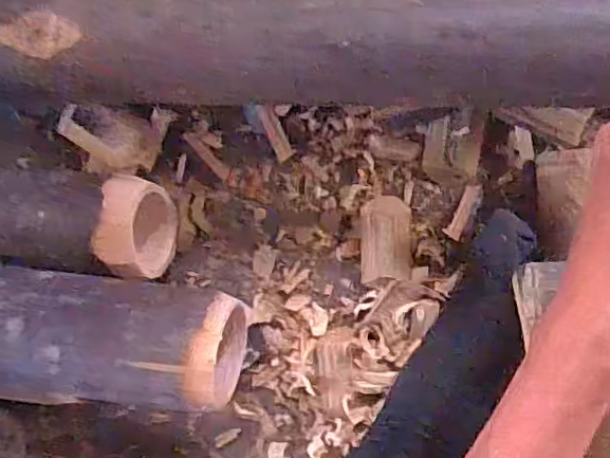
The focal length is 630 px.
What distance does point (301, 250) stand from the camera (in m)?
0.469

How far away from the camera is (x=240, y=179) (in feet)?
1.557

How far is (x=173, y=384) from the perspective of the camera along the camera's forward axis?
363 mm

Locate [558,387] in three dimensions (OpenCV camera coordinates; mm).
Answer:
(90, 56, 214)

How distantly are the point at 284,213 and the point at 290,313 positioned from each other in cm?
7.4

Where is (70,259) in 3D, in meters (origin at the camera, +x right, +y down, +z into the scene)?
(-0.158, 0.021, 0.455)

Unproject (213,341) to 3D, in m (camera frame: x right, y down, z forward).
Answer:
(-0.050, 0.062, 0.358)

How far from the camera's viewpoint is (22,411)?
1.699 feet

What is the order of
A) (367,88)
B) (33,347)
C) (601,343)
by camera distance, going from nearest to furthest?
(601,343)
(33,347)
(367,88)

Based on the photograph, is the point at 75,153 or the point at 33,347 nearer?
the point at 33,347

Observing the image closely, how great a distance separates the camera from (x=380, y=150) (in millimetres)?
439

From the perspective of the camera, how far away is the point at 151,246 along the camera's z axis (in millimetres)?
446

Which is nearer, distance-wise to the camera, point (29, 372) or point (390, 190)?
point (29, 372)

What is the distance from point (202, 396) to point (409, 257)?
174 millimetres

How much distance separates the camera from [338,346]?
0.451 metres

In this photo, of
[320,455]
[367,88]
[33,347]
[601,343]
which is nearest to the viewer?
[601,343]

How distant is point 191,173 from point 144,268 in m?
0.081

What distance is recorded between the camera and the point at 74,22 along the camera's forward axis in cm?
41.2

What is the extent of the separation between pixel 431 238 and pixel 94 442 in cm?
31.6

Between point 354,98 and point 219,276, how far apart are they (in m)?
0.168

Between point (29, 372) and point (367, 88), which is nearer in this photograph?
point (29, 372)

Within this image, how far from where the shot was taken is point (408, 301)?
0.445 m

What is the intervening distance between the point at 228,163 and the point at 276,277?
0.091 m
